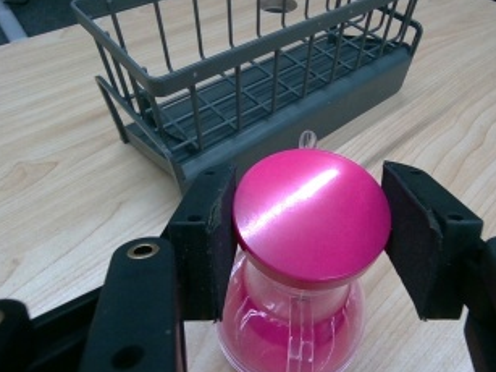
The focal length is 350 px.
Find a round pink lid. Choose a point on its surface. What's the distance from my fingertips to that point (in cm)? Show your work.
Where the fingertips would meet: at (314, 195), depth ≈ 11.2 cm
Round pink lid: at (309, 209), depth ≈ 9.1 cm
Ahead = object depth - fingertip depth = 9.1 - 11.2 = -2.1 cm
Right of the fingertips ≈ -0.3 cm
Down from the fingertips ≈ 0.3 cm
Total distance = √(ahead² + right² + down²) = √((-2.1)² + (-0.3)² + 0.3²) = 2.1 cm
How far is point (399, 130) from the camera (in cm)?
29.4
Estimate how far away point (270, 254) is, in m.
0.083
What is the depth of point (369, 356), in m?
0.182
